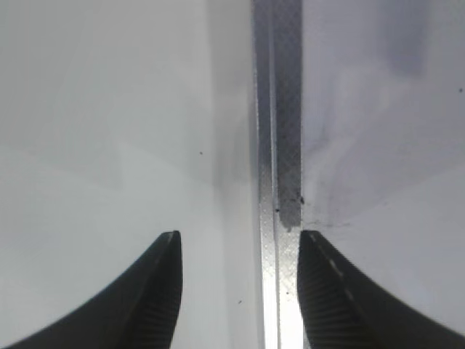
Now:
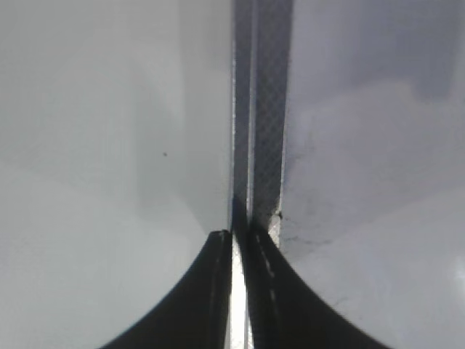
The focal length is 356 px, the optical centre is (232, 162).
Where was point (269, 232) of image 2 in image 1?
[293, 216]
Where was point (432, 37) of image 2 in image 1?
[421, 42]
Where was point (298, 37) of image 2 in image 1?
[307, 49]
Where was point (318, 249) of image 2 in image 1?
[338, 232]
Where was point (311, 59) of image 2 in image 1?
[319, 66]
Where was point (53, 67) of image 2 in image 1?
[114, 87]
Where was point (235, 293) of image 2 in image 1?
[267, 274]
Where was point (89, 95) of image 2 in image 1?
[141, 107]
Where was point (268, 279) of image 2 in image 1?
on the gripper
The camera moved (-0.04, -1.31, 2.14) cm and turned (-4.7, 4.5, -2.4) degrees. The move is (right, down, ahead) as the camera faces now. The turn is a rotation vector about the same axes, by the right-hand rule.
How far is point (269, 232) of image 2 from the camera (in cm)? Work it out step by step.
Same point in image 1: (293, 216)
Lens distortion: small
With the camera's turn undone = (293, 216) rotated by (4.7, -4.5, 2.4) degrees = (262, 188)
Disparity in y = 188 - 232 = -44 px
Pixels from centre = 188 - 162 = 26 px
Depth = (focal length × move down - pixels from centre × move ahead) / disparity = (356 × (-1.31) - 26 × 2.14) / (-44) = (-466.36 - 55.64) / (-44) = -522 / (-44) = 11.9 cm
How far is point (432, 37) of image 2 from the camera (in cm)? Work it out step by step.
Same point in image 1: (421, 42)
Lens distortion: small
With the camera's turn undone = (421, 42) rotated by (4.7, -4.5, 2.4) degrees = (397, 21)
Disparity in x = 397 - 432 = -35 px
Pixels from centre = 397 - 232 = 165 px
Depth = (focal length × move right - pixels from centre × move ahead) / disparity = (356 × (-0.04) - 165 × 2.14) / (-35) = (-14.24 - 353.1) / (-35) = -367.34 / (-35) = 10.5 cm
